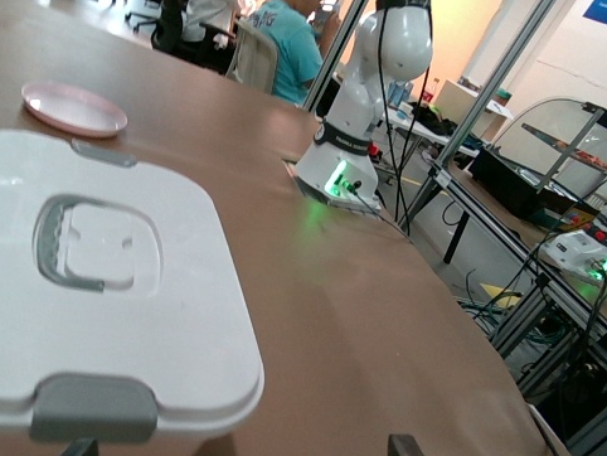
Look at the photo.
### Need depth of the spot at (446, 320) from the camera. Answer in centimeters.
around 89.3 centimeters

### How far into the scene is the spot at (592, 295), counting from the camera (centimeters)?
around 151.0 centimeters

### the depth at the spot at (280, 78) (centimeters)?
around 213.3 centimeters

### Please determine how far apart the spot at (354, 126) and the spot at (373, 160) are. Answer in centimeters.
around 14.1 centimeters

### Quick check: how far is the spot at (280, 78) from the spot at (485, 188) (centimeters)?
around 98.4 centimeters

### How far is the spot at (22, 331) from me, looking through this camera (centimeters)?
around 26.9 centimeters

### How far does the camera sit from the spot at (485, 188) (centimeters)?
around 209.6 centimeters

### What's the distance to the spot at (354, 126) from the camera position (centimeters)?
around 107.8 centimeters

